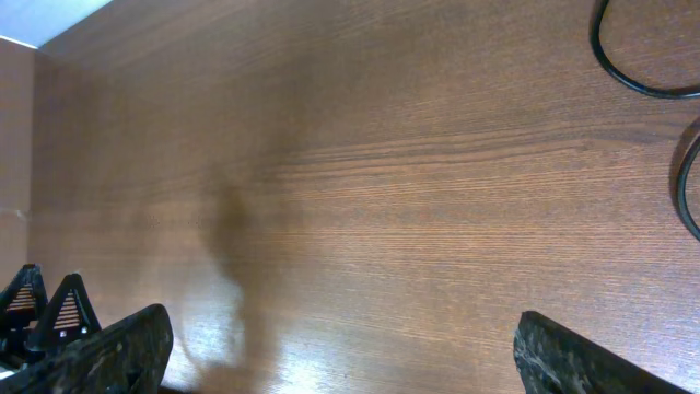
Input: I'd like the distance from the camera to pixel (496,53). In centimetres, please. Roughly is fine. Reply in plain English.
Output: Along the camera's viewing axis, pixel (496,53) is 35 cm out.
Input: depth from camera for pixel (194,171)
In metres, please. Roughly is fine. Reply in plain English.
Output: Pixel (194,171) lies at roughly 0.56 m from the camera.
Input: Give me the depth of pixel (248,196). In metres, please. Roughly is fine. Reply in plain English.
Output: The depth of pixel (248,196) is 0.50 m.
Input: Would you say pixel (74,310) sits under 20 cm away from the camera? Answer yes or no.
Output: no
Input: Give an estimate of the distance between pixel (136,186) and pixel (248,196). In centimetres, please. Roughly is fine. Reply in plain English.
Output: Measured point to point, pixel (136,186) and pixel (248,196) are 28 cm apart.
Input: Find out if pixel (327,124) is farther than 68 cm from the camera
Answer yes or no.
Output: no
